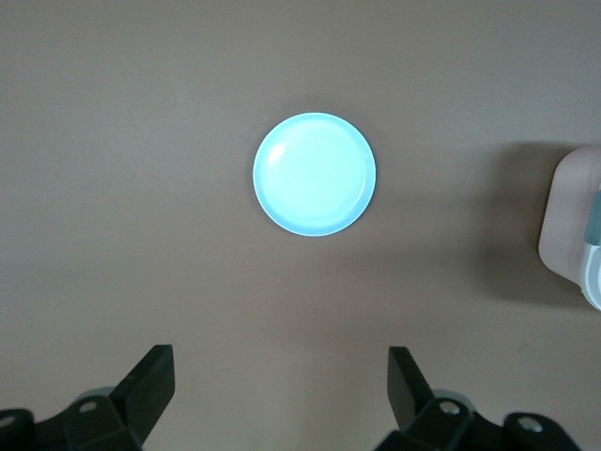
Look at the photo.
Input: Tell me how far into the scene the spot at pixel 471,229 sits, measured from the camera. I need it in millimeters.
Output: 577 millimeters
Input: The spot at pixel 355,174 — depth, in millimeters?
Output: 560 millimeters
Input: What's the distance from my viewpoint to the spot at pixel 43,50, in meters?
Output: 0.544 meters
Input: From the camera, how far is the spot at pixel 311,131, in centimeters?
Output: 55.0 centimeters
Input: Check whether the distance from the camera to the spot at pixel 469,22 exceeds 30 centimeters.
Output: Yes
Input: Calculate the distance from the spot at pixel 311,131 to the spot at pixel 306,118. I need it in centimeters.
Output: 1.9 centimeters
